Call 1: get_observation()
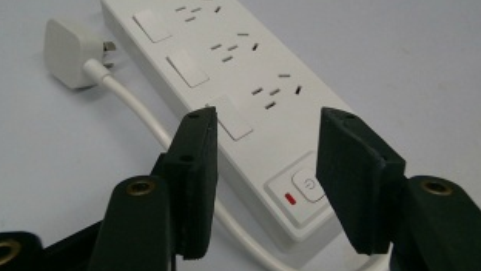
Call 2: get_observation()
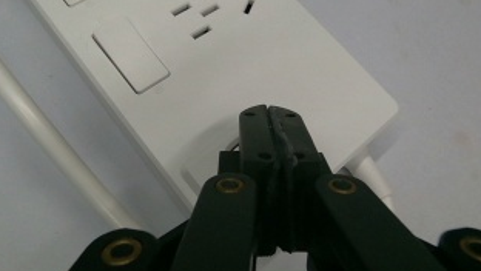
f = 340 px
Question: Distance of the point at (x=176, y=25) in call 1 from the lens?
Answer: around 9.0 inches

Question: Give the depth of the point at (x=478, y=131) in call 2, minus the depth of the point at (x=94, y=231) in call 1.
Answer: 3.3 inches

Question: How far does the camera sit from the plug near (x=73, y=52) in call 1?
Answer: around 7.9 inches

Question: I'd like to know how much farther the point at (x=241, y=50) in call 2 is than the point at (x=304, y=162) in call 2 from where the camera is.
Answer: around 1.7 inches

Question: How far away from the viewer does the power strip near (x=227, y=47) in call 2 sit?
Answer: around 4.8 inches

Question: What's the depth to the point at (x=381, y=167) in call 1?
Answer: around 3.0 inches

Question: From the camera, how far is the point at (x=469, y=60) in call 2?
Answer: around 6.7 inches

